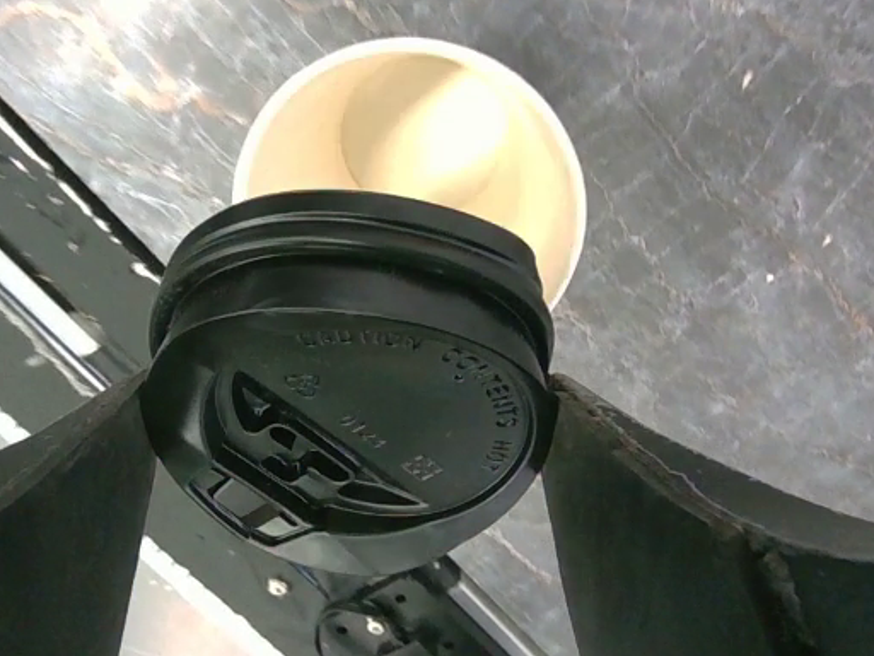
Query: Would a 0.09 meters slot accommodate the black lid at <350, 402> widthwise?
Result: Yes.
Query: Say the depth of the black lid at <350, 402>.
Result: 0.128 meters.
